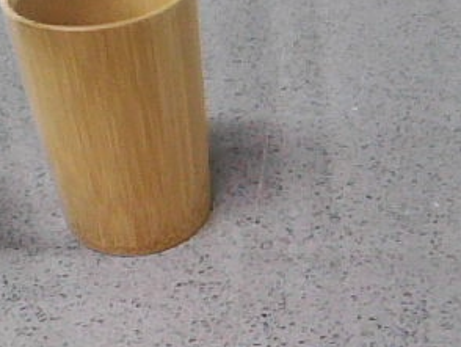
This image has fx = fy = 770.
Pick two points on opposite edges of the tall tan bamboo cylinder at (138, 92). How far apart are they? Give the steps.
True span ≈ 7.5 cm
Endpoints: (38, 122), (200, 75)
Span in pixels = √((200 − 38)² + (122 − 75)²) = 169 px
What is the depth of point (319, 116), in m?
0.47
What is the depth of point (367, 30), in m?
0.54
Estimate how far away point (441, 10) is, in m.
0.55
